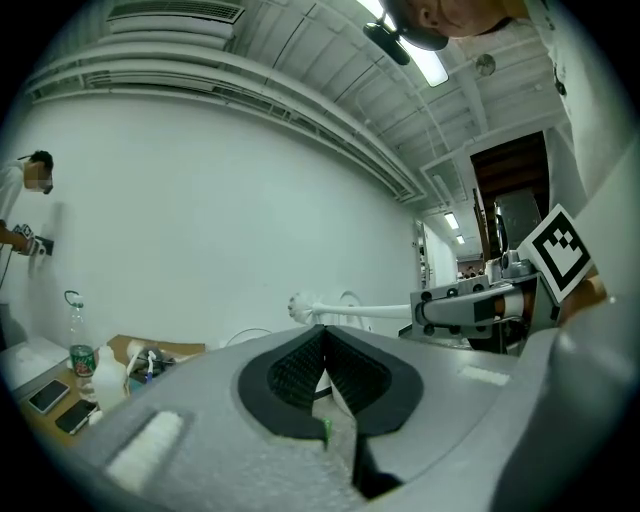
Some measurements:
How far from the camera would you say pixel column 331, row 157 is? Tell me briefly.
About 1.61 m.

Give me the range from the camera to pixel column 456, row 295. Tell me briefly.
Close to 0.13 m.

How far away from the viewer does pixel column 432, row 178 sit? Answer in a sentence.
The camera is 1.91 m from pixel column 432, row 178.

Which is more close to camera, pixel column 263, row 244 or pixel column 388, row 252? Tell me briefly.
Should be pixel column 263, row 244.

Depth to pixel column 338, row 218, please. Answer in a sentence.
Pixel column 338, row 218 sits about 1.50 m away.

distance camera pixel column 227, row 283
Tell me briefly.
Around 0.86 m.

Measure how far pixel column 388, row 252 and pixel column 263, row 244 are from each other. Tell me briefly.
Somewhere around 1.65 m.

